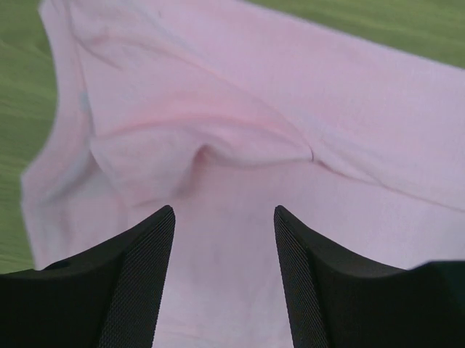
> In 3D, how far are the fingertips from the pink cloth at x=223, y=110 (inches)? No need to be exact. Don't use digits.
four inches
